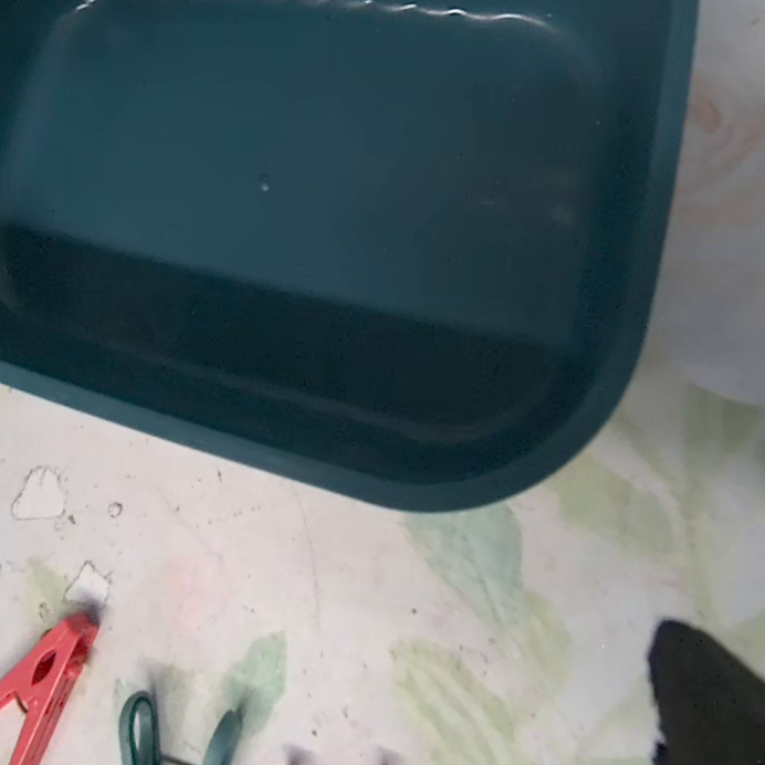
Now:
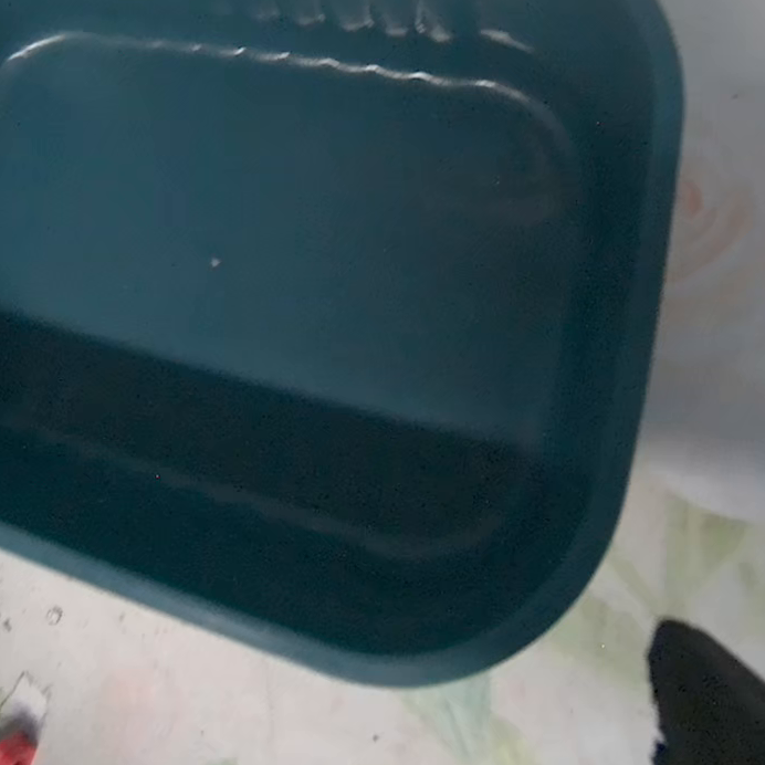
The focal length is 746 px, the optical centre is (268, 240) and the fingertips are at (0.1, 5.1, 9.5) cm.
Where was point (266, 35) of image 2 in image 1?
out of view
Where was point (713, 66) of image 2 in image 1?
out of view
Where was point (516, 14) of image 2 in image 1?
out of view
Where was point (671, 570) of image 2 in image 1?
[691, 453]
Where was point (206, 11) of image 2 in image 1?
out of view
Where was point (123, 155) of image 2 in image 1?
[179, 93]
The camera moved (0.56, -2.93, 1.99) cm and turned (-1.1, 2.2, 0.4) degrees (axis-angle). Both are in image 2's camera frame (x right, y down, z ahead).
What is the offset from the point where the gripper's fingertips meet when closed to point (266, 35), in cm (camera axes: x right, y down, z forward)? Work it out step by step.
In image 1: out of view, so can't triangulate
Depth ≈ 25.5 cm
Right of the camera ≈ 0.0 cm
Down from the camera ≈ -6.5 cm
From the fingertips = (right, down, depth) − fingertips = (0.0, -6.5, 25.5) − (0.1, 5.1, 9.5) = (-0.1, -11.6, 16.0) cm
Between the fingers? no
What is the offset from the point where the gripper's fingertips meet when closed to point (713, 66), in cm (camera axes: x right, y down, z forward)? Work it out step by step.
In image 1: out of view, so can't triangulate
Depth ≈ 21.9 cm
Right of the camera ≈ 13.1 cm
Down from the camera ≈ -4.8 cm
From the fingertips = (right, down, depth) − fingertips = (13.1, -4.8, 21.9) − (0.1, 5.1, 9.5) = (13.0, -9.9, 12.4) cm
Between the fingers? no
